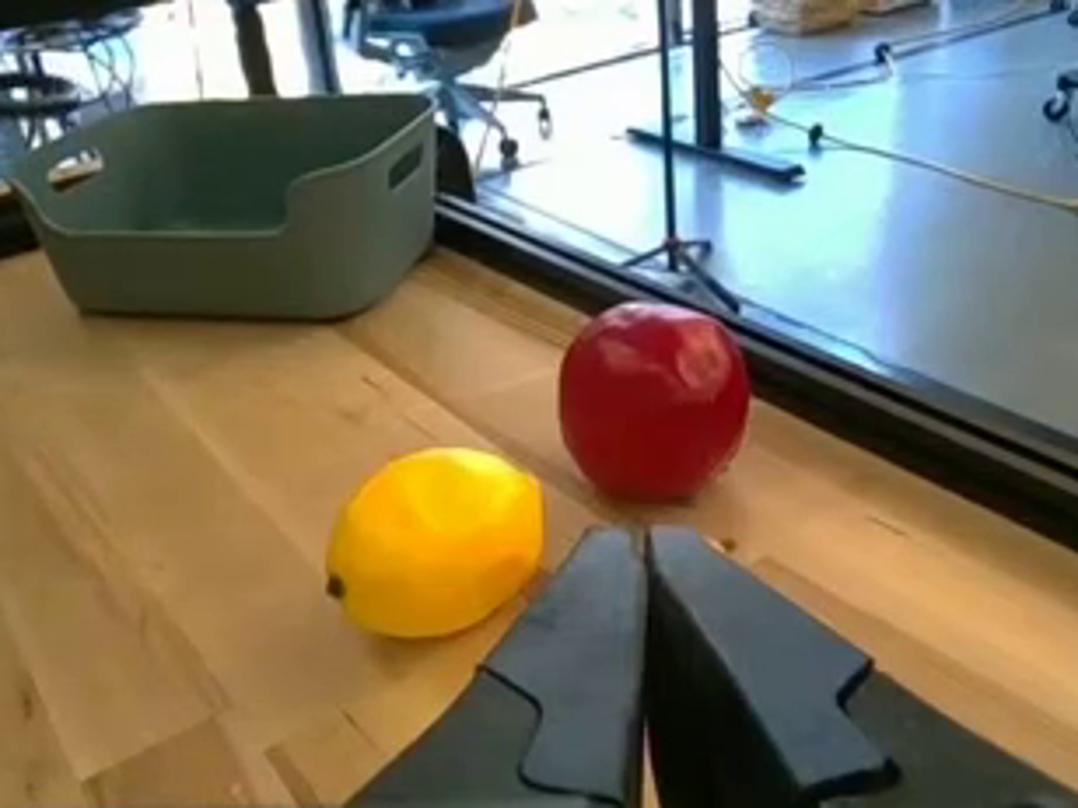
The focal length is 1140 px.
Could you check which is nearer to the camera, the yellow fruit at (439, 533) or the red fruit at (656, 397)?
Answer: the yellow fruit
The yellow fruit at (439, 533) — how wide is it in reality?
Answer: 5.9 centimeters
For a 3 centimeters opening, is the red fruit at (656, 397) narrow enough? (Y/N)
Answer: N
